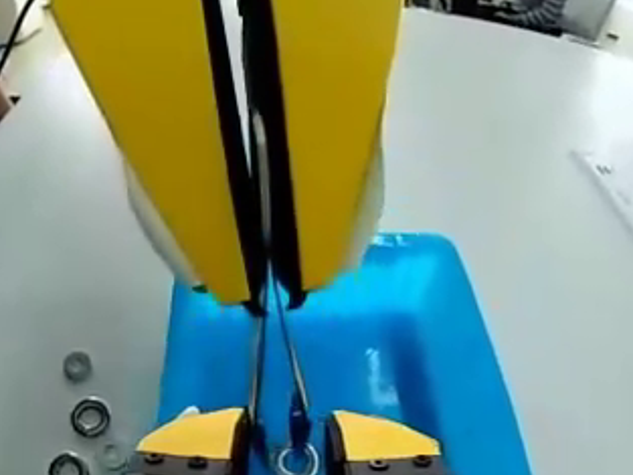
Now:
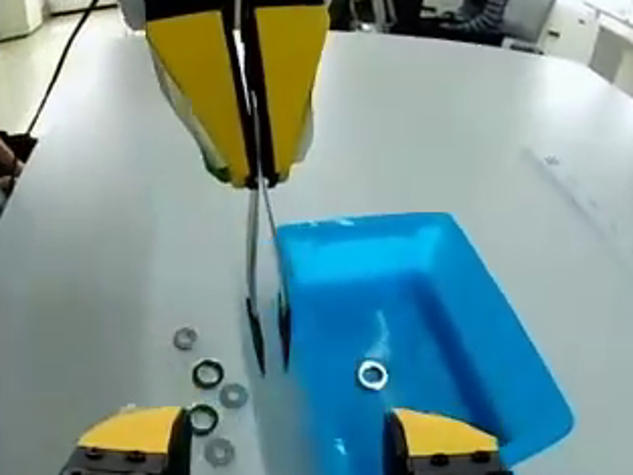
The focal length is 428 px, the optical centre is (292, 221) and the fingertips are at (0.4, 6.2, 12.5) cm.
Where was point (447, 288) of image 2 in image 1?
[434, 334]
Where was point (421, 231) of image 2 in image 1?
[417, 260]
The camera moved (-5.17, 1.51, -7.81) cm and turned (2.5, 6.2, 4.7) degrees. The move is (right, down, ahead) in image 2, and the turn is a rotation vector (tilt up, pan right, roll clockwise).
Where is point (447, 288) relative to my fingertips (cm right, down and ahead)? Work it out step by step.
Match in image 1: (434, 334)
Lens distortion: small
With the camera's turn undone = (434, 334) rotated by (-2.5, -6.2, -4.7) degrees = (395, 340)
Parallax in x = 395 - 447 = -52 px
Pixels from centre = 395 - 292 = 103 px
Depth = (focal length · move right - pixels from centre · move ahead) / parallax = (428 · (-5.17) - 103 · (-7.81)) / (-52) = (-2212.76 - (-804.43)) / (-52) = -1408.33 / (-52) = 27.1 cm
Right of the camera ≈ 10.4 cm
Down from the camera ≈ 4.4 cm
Offset = (right, down, depth) - fingertips = (10.4, 4.4, 27.1) - (0.4, 6.2, 12.5) = (10.0, -1.8, 14.6) cm
Would closing now pinch that exact spot? no
